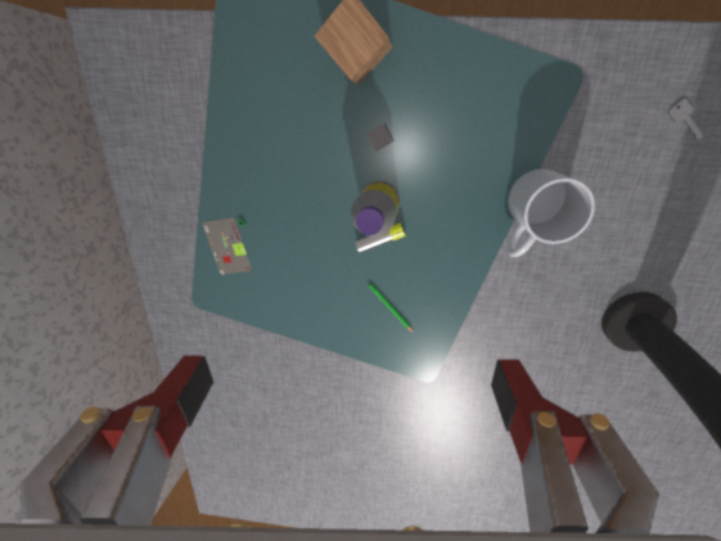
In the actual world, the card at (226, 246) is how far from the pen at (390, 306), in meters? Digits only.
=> 0.268
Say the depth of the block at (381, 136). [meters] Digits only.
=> 0.441
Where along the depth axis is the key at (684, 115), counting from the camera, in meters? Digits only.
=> 0.400
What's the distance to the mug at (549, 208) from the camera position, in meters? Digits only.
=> 0.459
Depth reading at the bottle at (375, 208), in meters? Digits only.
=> 0.391
